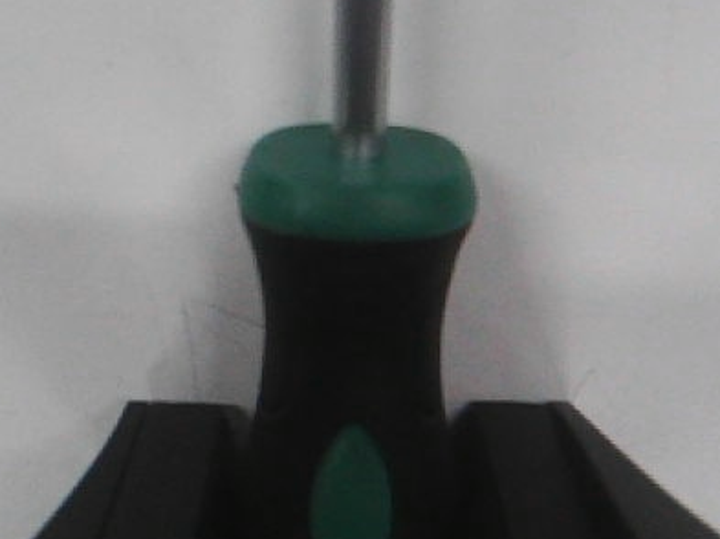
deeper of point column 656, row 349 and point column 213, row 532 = Point column 656, row 349
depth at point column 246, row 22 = 10.1 cm
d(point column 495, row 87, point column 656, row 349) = 4.1 cm
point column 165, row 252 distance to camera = 11.1 cm
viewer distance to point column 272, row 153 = 9.4 cm
